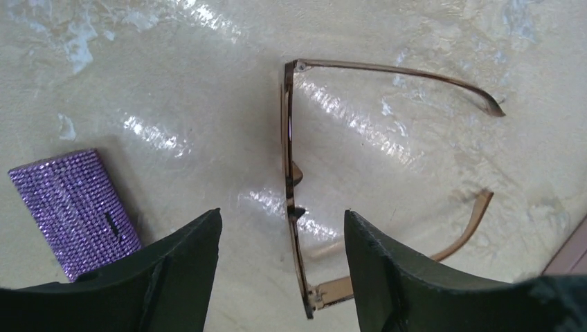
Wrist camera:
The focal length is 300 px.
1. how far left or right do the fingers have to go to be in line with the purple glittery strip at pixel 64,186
Left: 0.106 m.
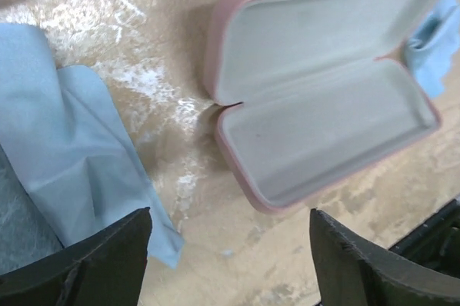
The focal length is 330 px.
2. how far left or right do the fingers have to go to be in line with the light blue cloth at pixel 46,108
Left: 0.084 m.
